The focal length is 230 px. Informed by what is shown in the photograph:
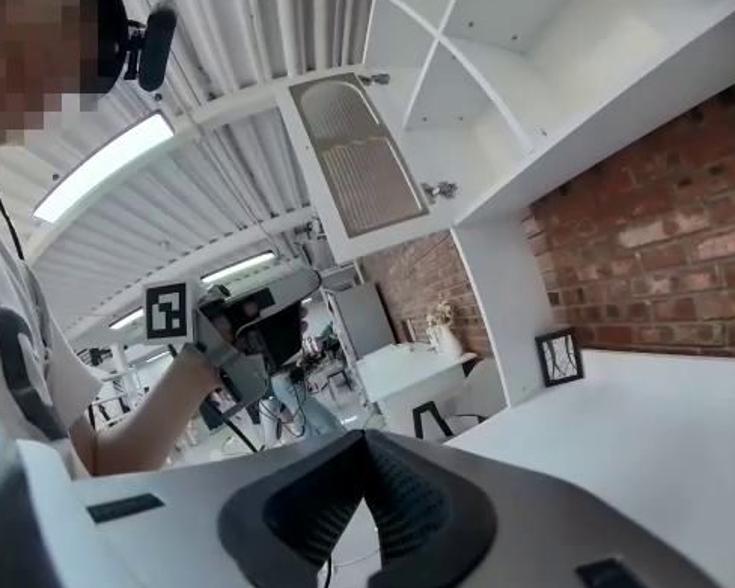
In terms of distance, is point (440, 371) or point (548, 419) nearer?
point (548, 419)

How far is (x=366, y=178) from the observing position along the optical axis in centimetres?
53.4

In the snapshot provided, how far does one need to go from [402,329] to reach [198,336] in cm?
223.6

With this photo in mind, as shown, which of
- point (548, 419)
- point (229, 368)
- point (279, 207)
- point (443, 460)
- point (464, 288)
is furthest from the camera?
point (279, 207)

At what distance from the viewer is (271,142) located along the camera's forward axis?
1.849 meters

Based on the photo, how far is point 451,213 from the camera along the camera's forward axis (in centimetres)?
54.0

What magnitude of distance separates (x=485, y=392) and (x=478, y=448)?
20.57 inches

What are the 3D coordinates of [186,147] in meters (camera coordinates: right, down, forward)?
(-1.428, -1.217, 1.405)

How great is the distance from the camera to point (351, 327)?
2.546 metres

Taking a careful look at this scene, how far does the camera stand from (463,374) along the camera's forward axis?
1104 millimetres

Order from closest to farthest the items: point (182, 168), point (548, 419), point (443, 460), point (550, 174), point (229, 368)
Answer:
point (443, 460) → point (229, 368) → point (550, 174) → point (548, 419) → point (182, 168)

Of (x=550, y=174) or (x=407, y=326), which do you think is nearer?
(x=550, y=174)

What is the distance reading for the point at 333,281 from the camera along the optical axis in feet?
10.988

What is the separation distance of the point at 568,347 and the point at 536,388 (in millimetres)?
145

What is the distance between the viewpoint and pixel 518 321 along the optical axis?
1.771 ft

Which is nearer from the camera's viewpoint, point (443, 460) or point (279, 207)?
point (443, 460)

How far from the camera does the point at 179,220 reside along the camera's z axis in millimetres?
2171

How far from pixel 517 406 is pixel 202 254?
3.794m

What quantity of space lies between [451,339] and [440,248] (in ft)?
1.648

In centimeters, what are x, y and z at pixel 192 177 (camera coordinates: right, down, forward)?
(-160.4, -112.4, 172.6)

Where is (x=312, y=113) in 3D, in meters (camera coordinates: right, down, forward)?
(-0.150, -0.503, 0.551)

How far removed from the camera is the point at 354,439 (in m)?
0.090

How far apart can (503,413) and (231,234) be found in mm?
3613
